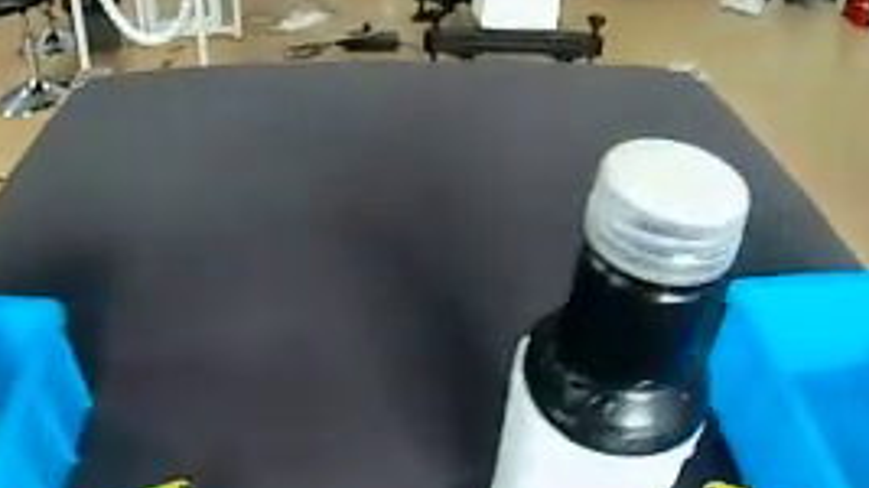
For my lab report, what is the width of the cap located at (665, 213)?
About 3.8 centimetres
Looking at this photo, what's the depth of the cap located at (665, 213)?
About 15.7 centimetres
